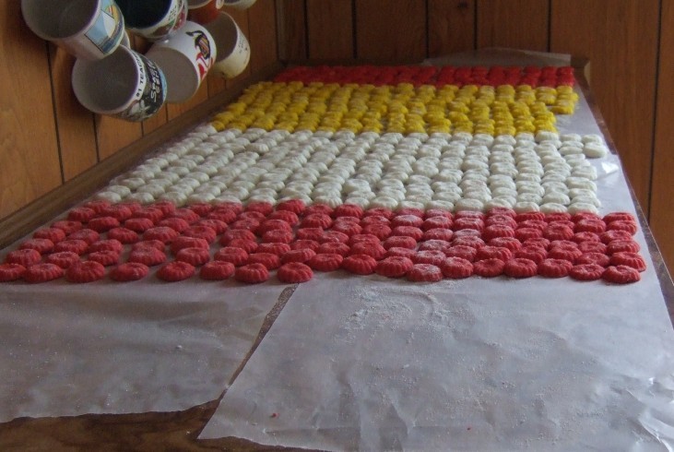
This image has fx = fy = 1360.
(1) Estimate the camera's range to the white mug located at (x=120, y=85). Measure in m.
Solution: 1.348m
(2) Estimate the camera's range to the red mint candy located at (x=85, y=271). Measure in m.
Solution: 1.149m
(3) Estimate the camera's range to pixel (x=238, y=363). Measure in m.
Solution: 1.019m
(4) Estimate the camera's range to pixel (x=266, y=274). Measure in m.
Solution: 1.143m
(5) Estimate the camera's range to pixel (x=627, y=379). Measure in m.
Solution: 0.980m
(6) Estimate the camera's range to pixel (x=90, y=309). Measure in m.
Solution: 1.104m
